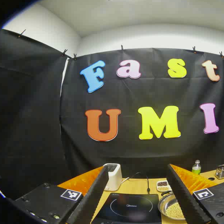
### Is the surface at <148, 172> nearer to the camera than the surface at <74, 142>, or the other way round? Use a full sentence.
Looking at the surface at <74, 142> and the surface at <148, 172>, what sits nearer the lens is the surface at <148, 172>.

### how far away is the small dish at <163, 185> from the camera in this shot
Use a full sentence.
The scene depth at the small dish at <163, 185> is 53.8 cm.

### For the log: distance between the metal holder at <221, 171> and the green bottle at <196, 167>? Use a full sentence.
Taking depth into account, the metal holder at <221, 171> and the green bottle at <196, 167> are 22.3 cm apart.

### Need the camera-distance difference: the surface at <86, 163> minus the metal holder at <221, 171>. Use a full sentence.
Along the depth axis, the surface at <86, 163> lies beyond the metal holder at <221, 171> by 55.9 cm.

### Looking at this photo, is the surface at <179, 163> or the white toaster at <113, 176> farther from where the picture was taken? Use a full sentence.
From the camera's viewpoint, the farther of the surface at <179, 163> and the white toaster at <113, 176> is the surface at <179, 163>.

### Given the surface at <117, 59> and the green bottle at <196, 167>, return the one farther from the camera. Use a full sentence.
Comparing the green bottle at <196, 167> and the surface at <117, 59>, the more distant object is the surface at <117, 59>.

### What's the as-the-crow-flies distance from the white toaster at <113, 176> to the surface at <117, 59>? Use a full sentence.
distance from the white toaster at <113, 176> to the surface at <117, 59> is roughly 117.5 cm

